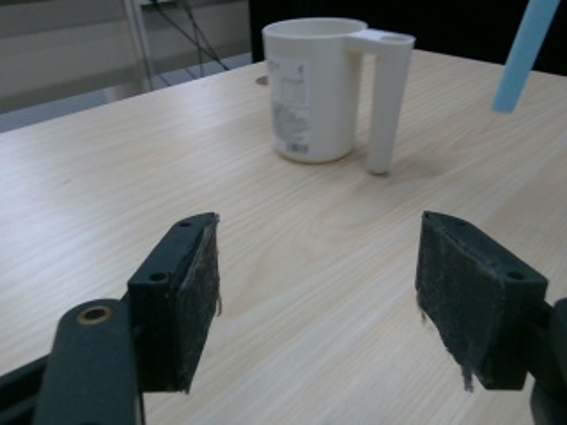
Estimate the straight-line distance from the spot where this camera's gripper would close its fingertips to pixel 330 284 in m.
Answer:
0.10

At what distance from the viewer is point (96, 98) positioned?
1.75 metres

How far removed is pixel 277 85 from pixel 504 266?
237 millimetres

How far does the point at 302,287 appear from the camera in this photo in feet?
0.67

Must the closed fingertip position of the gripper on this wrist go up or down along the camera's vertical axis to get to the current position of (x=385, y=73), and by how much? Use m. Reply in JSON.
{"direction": "up", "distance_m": 0.097}

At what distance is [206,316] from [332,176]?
219 mm

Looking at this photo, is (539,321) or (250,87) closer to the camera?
(539,321)

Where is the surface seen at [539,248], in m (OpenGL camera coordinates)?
(0.151, -0.021, -0.223)

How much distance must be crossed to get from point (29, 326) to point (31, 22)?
1331 mm

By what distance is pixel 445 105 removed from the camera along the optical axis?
0.41 meters

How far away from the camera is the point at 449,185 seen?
11.05 inches

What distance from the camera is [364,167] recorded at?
1.000 feet

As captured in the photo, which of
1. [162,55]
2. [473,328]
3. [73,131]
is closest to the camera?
[473,328]

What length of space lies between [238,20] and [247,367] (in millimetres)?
1648

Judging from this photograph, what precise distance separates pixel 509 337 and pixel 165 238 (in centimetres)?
7.2

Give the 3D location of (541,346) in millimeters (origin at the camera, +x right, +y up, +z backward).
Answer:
(44, -23, -65)

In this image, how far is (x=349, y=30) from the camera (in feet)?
0.97

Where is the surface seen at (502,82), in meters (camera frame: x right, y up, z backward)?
(0.118, 0.070, -0.205)

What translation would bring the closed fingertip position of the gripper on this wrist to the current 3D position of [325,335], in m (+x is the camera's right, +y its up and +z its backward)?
(0.008, -0.050, -0.066)

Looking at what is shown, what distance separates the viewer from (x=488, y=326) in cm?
7.1

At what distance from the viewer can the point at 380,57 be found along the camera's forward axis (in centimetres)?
24.2

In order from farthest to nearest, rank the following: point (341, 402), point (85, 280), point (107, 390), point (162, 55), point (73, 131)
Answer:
point (162, 55)
point (73, 131)
point (85, 280)
point (341, 402)
point (107, 390)

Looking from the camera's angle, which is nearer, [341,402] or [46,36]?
[341,402]

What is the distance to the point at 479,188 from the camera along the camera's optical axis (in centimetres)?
27.7

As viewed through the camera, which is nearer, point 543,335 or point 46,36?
point 543,335

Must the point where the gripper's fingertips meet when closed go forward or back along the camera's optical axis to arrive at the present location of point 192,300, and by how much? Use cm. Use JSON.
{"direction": "back", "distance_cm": 3.3}

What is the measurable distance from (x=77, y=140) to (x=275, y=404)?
0.32 metres
